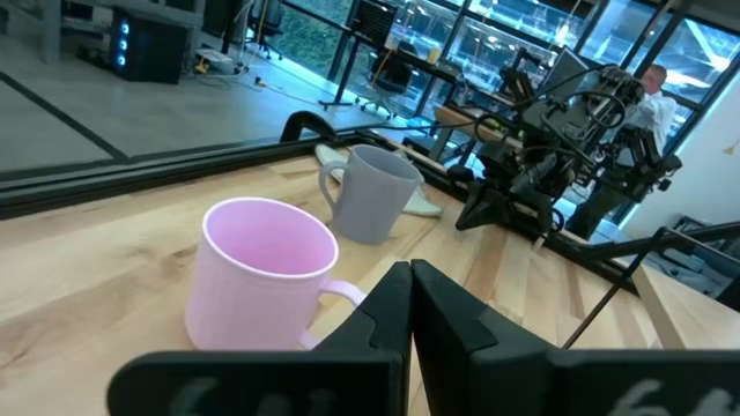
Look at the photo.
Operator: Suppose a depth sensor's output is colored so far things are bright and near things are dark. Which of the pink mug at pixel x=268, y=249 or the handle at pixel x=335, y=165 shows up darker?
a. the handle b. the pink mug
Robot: b. the pink mug
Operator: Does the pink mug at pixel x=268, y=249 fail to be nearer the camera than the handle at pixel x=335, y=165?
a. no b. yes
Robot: a. no
